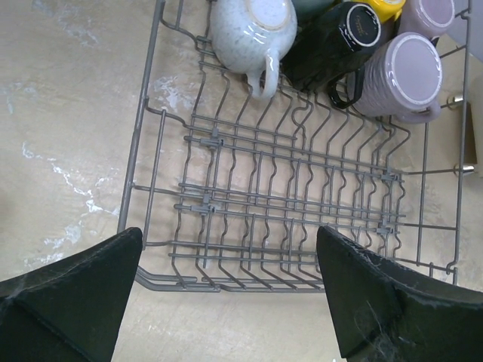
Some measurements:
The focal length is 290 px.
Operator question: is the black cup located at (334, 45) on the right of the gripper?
yes
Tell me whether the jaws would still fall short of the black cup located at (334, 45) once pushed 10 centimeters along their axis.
yes
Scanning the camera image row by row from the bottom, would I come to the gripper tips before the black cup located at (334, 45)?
yes
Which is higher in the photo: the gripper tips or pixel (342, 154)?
pixel (342, 154)
